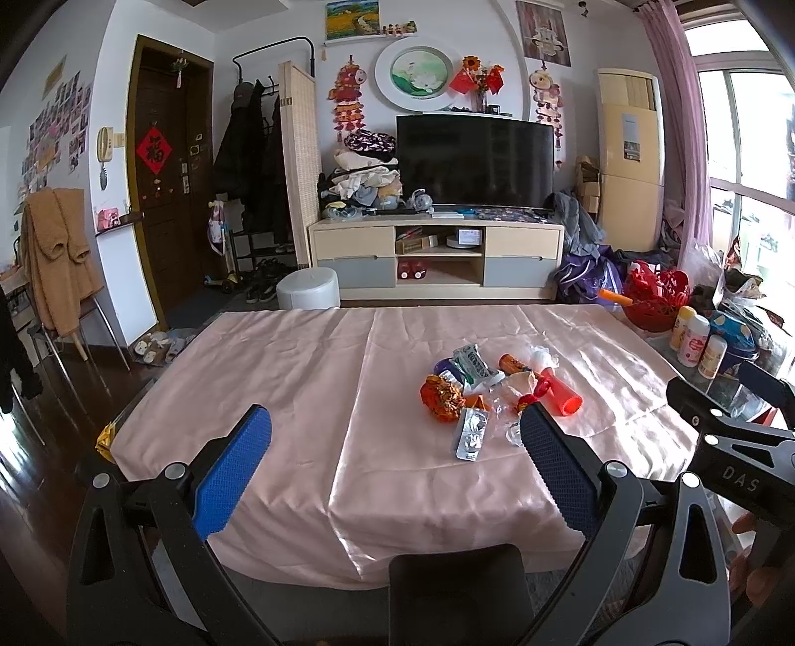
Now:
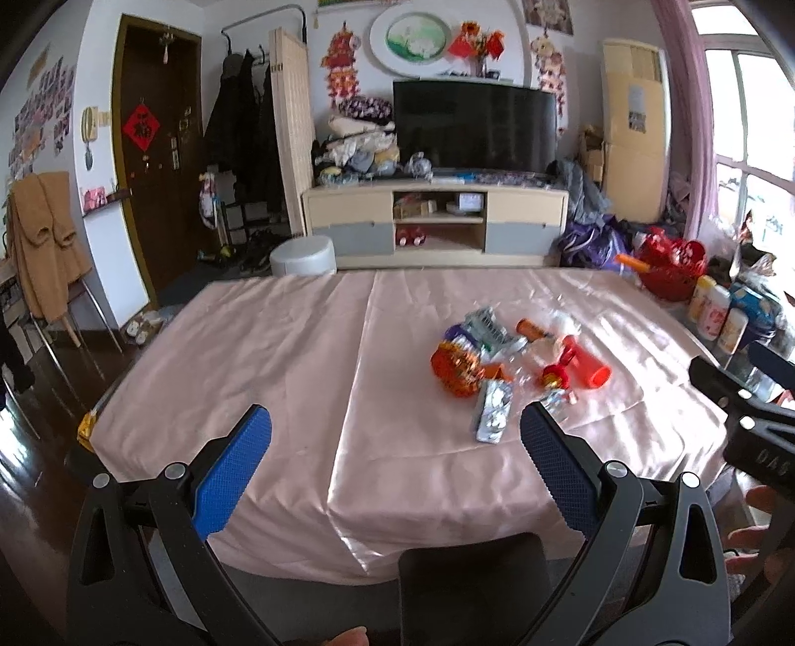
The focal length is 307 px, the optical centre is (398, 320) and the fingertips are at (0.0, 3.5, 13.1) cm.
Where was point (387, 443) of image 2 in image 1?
[380, 458]
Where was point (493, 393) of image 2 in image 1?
[470, 419]
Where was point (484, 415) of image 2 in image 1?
[462, 437]
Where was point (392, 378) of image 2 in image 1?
[387, 405]
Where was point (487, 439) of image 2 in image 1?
[465, 457]
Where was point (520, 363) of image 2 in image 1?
[498, 393]
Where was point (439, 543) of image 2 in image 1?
[424, 549]
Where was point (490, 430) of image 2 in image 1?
[468, 450]
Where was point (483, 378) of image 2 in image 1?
[464, 406]
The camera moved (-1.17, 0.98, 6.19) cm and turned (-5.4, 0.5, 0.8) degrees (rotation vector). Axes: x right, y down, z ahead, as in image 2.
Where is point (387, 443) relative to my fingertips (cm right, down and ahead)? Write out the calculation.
In image 1: (380, 458)
Lens distortion: too large to triangulate
Depth ≈ 29.1 cm
Right of the camera ≈ -1.0 cm
Down from the camera ≈ 12.4 cm
Offset = (right, down, depth) − fingertips = (-1.0, 12.4, 29.1) − (0.0, 3.5, 13.1) = (-1.0, 8.9, 16.0) cm
Between the fingers? no
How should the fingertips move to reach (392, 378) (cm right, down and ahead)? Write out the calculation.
In image 1: (387, 405)
Lens distortion: small
With the camera's turn undone = (387, 405) rotated by (5.4, -0.5, -0.8) degrees = (386, 375)
Shift in x = 386 − 392 = -6 px, too small to triangulate
Depth ≈ 37.3 cm
Right of the camera ≈ -0.7 cm
Down from the camera ≈ 7.2 cm
Offset = (right, down, depth) − fingertips = (-0.7, 7.2, 37.3) − (0.0, 3.5, 13.1) = (-0.7, 3.7, 24.2) cm
Between the fingers? no
